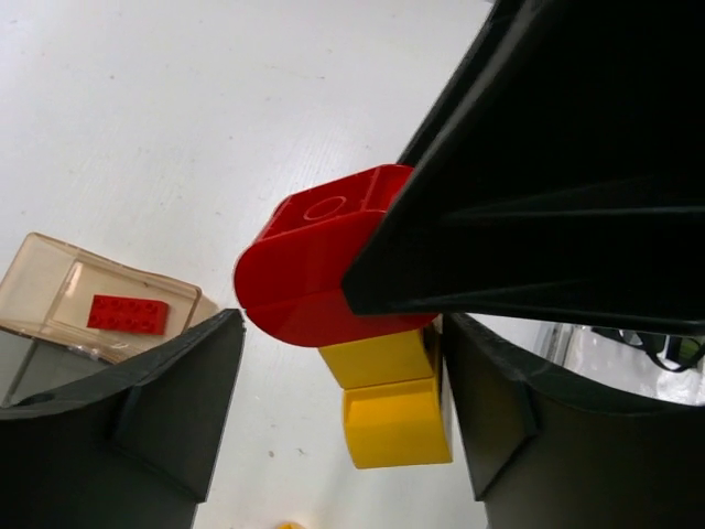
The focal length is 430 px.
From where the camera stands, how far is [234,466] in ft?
1.278

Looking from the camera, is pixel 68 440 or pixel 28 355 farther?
pixel 28 355

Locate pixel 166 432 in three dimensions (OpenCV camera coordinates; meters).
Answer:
(-0.042, 0.036, 0.094)

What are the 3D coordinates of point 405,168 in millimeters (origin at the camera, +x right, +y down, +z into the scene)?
(14, -29, 123)

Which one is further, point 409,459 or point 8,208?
point 8,208

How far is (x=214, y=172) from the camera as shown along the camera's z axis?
453 mm

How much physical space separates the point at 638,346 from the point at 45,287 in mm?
572

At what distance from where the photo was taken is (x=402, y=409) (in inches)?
4.99

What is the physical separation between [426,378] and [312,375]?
29.8 centimetres

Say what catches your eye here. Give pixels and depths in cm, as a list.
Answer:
- yellow lego [394, 422]: 12.6 cm

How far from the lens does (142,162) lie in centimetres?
45.2

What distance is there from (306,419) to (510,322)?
0.222 meters

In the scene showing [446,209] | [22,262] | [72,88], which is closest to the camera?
[446,209]

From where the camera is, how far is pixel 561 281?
0.088 metres

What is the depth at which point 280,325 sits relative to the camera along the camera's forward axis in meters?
0.124

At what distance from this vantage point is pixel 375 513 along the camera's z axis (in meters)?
0.386

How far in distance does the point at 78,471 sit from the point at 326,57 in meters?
0.508

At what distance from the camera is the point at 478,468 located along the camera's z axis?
0.354 ft
